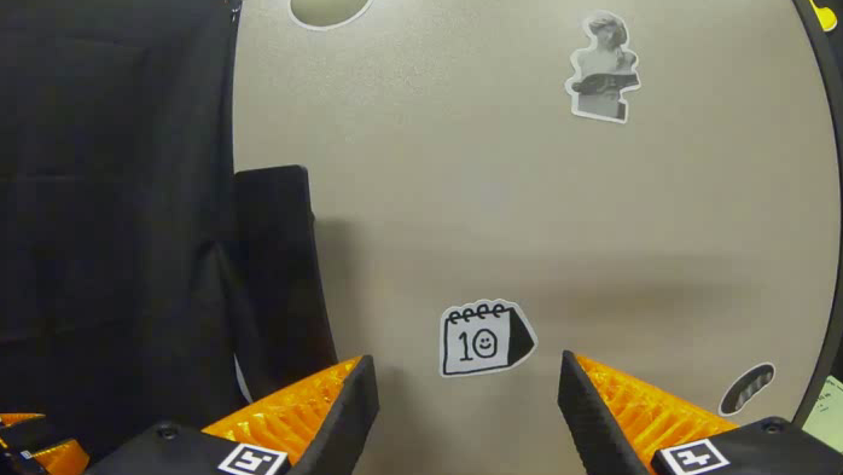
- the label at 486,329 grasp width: 43 mm
